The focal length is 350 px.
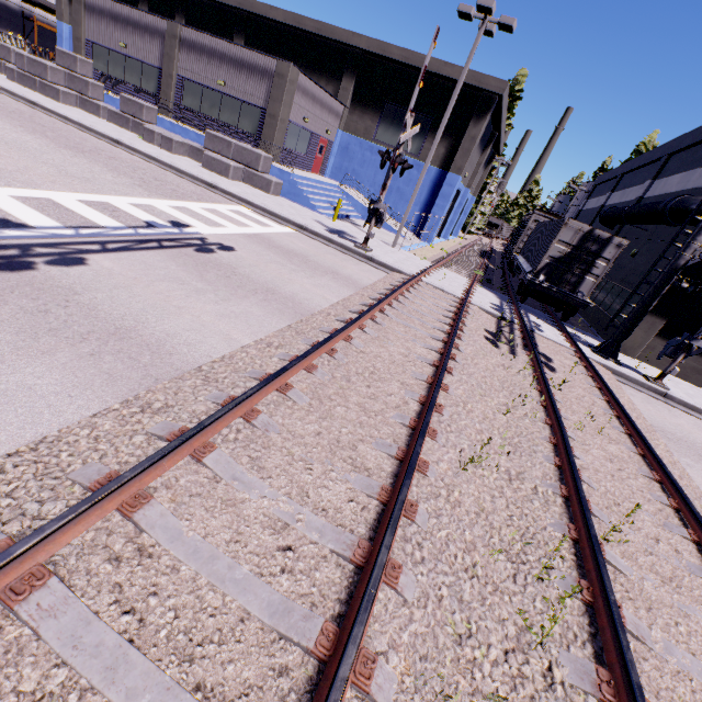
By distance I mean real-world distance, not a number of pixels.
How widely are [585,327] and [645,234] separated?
5913mm

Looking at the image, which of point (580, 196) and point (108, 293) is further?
point (580, 196)

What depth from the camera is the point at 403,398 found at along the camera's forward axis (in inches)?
230

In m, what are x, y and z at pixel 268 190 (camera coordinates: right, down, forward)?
(-4.57, -8.88, 19.39)

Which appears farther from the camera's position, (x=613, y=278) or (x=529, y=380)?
(x=613, y=278)

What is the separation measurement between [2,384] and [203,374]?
6.39 ft

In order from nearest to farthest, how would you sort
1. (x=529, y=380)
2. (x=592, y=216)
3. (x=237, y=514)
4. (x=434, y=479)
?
(x=237, y=514) < (x=434, y=479) < (x=529, y=380) < (x=592, y=216)

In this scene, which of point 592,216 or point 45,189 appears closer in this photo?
point 45,189

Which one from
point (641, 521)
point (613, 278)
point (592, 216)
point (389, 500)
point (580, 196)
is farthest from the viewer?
point (580, 196)

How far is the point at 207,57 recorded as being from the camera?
21.1 m

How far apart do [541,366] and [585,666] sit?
24.2ft

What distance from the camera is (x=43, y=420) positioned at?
342 cm

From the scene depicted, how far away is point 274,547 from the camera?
2969mm

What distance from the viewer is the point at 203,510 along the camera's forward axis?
300 cm

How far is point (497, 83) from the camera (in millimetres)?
22219

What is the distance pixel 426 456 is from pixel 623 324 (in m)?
12.9

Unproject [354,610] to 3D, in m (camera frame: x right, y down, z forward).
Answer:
(0.03, 1.96, 2.66)

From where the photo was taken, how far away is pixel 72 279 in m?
5.75

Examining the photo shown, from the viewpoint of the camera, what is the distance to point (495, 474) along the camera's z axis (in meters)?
5.07

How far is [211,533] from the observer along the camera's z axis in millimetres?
2881

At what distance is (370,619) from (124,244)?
8.36 m

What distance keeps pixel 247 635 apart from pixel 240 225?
12462 mm

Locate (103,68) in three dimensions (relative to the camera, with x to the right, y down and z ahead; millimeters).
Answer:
(-16946, -19350, 24047)
